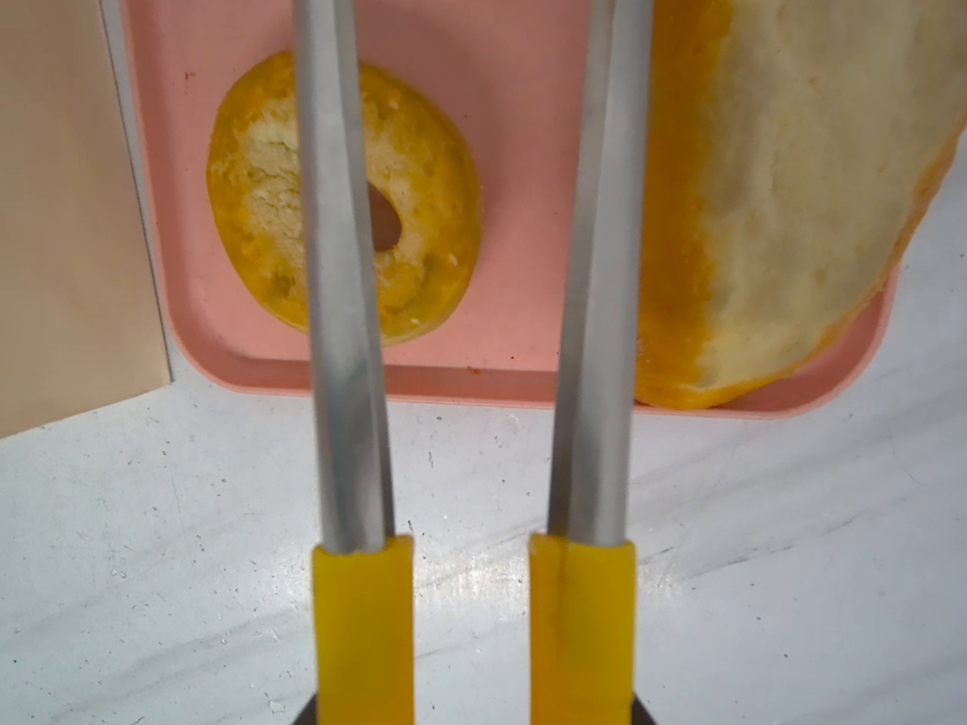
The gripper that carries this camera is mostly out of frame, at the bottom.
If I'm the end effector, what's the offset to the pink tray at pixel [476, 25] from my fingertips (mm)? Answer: 1 left, 121 up and 154 forward
